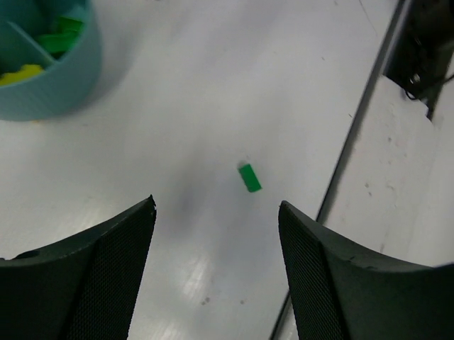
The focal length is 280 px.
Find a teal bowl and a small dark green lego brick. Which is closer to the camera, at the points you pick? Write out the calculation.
Teal bowl: at (47, 95), depth: about 21.9 cm
Small dark green lego brick: at (245, 169), depth: about 31.0 cm
Compare the depths: 21.9 < 31.0
Closer to the camera: teal bowl
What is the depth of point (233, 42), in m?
0.345
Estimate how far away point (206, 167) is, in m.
0.313
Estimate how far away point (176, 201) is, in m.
0.298
